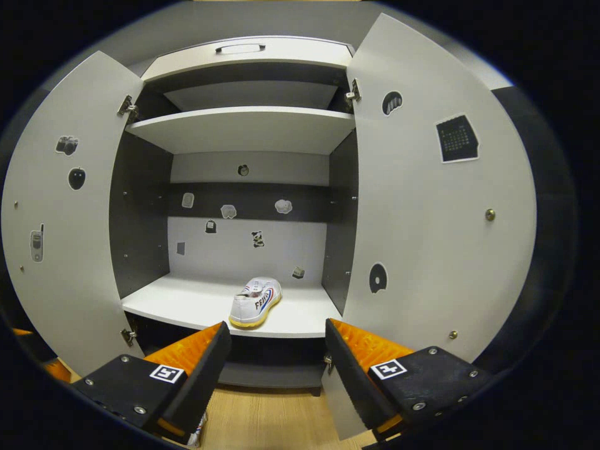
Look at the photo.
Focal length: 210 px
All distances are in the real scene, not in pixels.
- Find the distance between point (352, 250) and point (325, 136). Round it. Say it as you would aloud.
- thirty centimetres
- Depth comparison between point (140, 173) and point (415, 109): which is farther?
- point (140, 173)
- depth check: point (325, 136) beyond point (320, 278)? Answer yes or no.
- no
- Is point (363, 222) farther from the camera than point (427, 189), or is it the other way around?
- point (363, 222)
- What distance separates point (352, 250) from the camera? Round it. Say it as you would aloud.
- thirty-seven centimetres
